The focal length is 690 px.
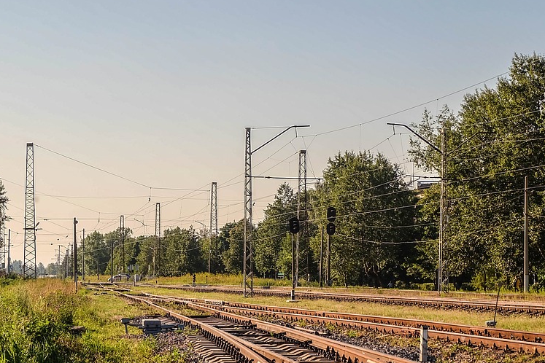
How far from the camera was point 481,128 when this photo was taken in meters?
56.7

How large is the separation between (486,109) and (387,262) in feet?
64.5

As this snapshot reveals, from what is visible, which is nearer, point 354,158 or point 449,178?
point 449,178

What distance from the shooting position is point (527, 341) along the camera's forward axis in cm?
1471

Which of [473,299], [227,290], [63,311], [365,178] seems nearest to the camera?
[63,311]

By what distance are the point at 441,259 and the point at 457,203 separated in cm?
1877

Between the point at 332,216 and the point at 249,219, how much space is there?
5.44 meters

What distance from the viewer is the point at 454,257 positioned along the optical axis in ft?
178

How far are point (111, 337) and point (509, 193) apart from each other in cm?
3932

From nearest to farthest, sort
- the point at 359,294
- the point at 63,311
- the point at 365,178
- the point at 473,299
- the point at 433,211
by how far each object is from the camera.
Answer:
the point at 63,311 < the point at 473,299 < the point at 359,294 < the point at 433,211 < the point at 365,178

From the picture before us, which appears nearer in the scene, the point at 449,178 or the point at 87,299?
the point at 87,299

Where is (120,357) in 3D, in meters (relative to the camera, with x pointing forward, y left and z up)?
(13.75, 3.06, -3.54)

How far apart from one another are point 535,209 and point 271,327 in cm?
3348

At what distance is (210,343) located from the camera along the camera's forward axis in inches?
633

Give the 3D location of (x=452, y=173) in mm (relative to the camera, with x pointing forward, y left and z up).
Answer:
(55632, -14295, 590)

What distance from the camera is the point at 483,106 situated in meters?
60.3

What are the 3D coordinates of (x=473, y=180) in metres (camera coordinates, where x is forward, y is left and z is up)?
(53.66, -15.40, 0.07)

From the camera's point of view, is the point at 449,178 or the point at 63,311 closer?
the point at 63,311

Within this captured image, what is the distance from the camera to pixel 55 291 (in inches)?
1075

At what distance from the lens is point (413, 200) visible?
73358 mm

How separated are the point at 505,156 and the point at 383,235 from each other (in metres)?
20.1

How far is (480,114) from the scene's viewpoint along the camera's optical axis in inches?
2342

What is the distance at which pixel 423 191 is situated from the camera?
62798 millimetres
